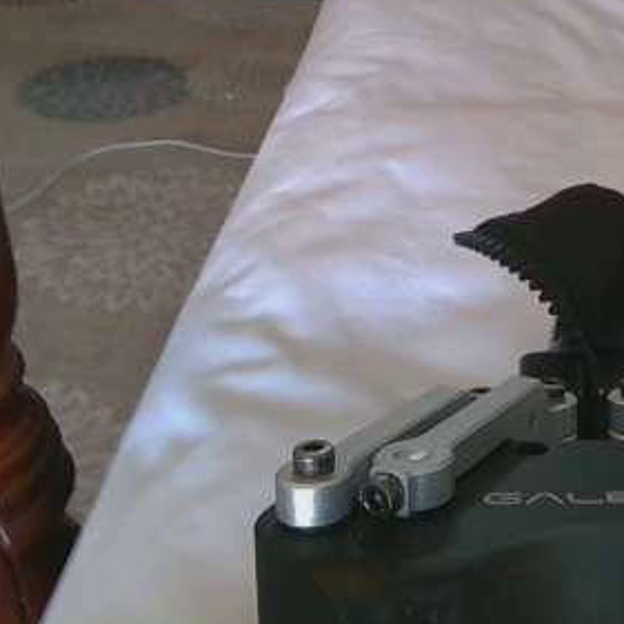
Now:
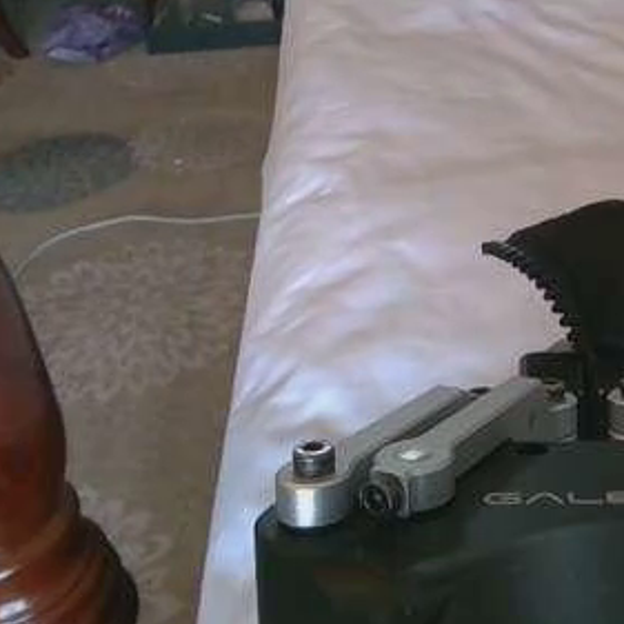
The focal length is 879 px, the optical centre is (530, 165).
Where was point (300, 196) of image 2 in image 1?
[308, 109]
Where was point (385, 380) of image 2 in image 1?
[344, 291]
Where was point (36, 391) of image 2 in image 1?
out of view
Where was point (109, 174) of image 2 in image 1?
[162, 98]
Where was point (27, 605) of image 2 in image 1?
out of view
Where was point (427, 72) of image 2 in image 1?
[466, 14]
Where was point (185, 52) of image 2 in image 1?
out of view
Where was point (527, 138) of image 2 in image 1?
[551, 88]
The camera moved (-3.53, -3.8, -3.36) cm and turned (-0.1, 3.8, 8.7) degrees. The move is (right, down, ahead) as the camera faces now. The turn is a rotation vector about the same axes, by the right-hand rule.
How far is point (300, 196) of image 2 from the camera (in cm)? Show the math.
Match in image 1: (308, 109)
Lens distortion: small
Corrected for the turn = (308, 109) rotated by (0.1, -3.8, -8.7) degrees = (239, 146)
Disparity in x = 239 - 300 = -61 px
Pixels from centre = 239 - 530 = -291 px
Depth = (focal length * move right - pixels from centre * move ahead) / disparity = (879 * (-3.53) - (-291) * (-3.36)) / (-61) = (-3102.87 - 977.76) / (-61) = -4080.63 / (-61) = 66.9 cm
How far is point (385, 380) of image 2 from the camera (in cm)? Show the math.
Match in image 1: (344, 291)
Lens distortion: small
Corrected for the turn = (344, 291) rotated by (0.1, -3.8, -8.7) degrees = (304, 323)
Disparity in x = 304 - 385 = -81 px
Pixels from centre = 304 - 530 = -226 px
Depth = (focal length * move right - pixels from centre * move ahead) / disparity = (879 * (-3.53) - (-226) * (-3.36)) / (-81) = (-3102.87 - 759.36) / (-81) = -3862.23 / (-81) = 47.7 cm
